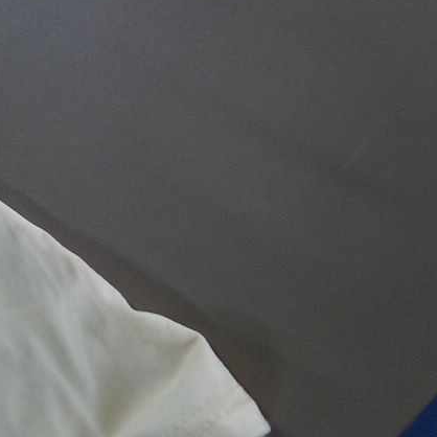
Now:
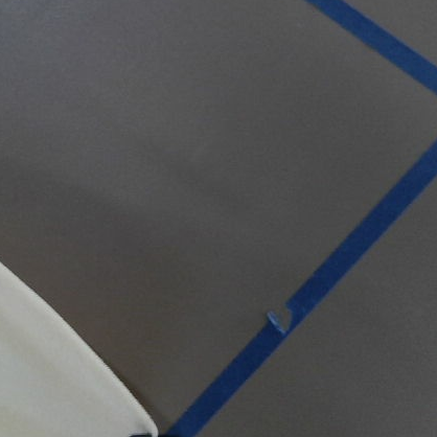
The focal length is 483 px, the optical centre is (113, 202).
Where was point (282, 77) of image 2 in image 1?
out of view
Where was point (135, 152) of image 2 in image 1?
[276, 155]
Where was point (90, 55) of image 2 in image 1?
[210, 44]
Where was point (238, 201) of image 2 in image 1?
[419, 208]
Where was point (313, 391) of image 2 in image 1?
out of view
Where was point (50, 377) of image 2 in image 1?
[198, 433]
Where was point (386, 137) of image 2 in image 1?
out of view
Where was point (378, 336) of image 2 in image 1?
out of view
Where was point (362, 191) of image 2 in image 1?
out of view
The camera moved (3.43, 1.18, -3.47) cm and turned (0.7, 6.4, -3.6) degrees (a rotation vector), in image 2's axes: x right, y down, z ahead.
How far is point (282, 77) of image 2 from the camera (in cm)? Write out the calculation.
Same point in image 1: out of view, so can't triangulate
Depth: about 23.0 cm
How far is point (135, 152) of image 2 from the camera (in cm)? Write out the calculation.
Same point in image 1: (276, 155)
Lens distortion: small
With the camera's turn undone = (276, 155) rotated by (-0.7, -6.4, 3.6) degrees = (220, 171)
Parallax in x = 220 - 135 = 85 px
Pixels from centre = 220 - 113 = 107 px
Depth = (focal length * move right - pixels from centre * move ahead) / parallax = (483 * 3.43 - 107 * (-3.47)) / 85 = (1656.69 - (-371.29)) / 85 = 2027.98 / 85 = 23.9 cm
